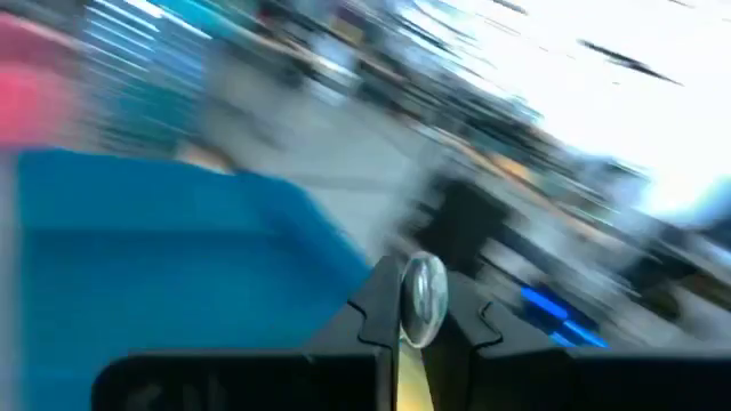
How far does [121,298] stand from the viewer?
0.266 metres

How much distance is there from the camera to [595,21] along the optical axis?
101.01 inches

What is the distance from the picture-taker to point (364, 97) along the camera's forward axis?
3.223 m

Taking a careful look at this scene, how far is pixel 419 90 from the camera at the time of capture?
3.059 metres

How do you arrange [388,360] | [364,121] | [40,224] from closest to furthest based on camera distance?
[388,360], [40,224], [364,121]

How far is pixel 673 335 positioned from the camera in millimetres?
2397

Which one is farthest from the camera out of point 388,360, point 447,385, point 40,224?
point 40,224

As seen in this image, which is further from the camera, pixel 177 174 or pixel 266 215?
pixel 266 215

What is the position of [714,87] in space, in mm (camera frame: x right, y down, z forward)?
(2203, -761, 2325)

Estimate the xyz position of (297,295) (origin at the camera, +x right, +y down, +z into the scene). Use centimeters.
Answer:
(-6.9, 8.7, 36.5)

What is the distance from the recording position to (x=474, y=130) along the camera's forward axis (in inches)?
112.49

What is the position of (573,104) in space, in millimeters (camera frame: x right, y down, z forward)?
(1470, -731, 2608)

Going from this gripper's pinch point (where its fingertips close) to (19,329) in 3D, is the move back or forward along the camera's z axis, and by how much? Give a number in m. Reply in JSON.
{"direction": "forward", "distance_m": 0.108}

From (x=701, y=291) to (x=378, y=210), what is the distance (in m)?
2.192

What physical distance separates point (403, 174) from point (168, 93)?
9.279 feet

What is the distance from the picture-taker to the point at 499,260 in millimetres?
2404

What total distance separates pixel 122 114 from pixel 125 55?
5.6 cm

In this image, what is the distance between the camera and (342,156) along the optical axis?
10.963 feet

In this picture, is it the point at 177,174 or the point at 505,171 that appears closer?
the point at 177,174

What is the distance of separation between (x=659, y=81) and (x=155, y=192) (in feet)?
10.158

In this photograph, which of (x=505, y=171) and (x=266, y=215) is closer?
(x=266, y=215)

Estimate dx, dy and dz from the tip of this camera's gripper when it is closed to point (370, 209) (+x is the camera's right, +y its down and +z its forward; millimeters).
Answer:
(16, 0, 2783)

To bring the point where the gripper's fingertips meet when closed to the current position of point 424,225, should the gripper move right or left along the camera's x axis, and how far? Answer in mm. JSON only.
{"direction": "right", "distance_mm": 360}

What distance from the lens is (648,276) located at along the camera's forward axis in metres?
2.438

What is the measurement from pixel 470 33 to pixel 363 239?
1837 millimetres

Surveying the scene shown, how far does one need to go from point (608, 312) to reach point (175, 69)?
298.5 centimetres

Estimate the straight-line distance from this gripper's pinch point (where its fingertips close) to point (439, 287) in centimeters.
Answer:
2.8
